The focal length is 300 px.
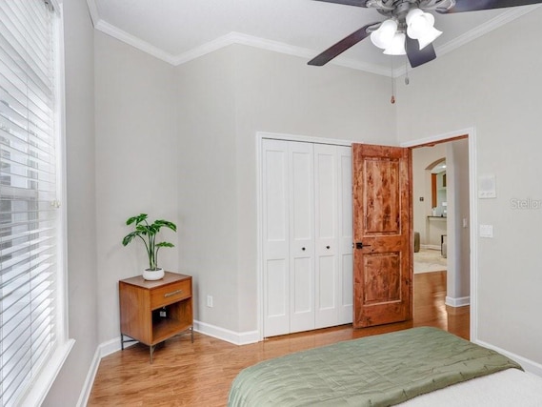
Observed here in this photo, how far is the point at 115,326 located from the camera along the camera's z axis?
282 centimetres

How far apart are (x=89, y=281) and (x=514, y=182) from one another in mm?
3595

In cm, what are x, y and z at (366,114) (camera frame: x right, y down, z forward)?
(114, -107, 365)

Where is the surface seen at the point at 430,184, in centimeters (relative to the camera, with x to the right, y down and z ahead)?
(490, -59, 944)

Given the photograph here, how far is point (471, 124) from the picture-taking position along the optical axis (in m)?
2.99

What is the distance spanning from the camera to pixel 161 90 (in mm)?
3276

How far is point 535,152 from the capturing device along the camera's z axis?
2504 mm

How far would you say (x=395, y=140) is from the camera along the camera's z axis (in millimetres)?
3822

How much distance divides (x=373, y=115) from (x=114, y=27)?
9.61 ft

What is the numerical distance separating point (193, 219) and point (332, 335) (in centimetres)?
195

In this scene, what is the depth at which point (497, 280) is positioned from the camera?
9.07ft

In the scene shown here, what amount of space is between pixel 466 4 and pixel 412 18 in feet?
0.91

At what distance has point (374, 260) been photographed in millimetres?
3546

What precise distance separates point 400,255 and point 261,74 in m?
2.63

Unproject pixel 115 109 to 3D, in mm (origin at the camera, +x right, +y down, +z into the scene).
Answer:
(-1505, -913, 2858)

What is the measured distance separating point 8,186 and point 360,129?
11.1 ft

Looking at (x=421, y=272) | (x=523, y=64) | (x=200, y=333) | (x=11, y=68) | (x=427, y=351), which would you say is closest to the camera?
(x=11, y=68)

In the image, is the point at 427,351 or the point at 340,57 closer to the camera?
the point at 427,351

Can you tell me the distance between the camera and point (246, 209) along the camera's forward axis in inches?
119

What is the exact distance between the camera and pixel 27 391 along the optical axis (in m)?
1.17

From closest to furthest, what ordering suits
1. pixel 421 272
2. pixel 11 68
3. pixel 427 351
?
1. pixel 11 68
2. pixel 427 351
3. pixel 421 272

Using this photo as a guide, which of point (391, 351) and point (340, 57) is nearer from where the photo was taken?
point (391, 351)

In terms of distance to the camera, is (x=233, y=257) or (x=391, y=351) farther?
(x=233, y=257)
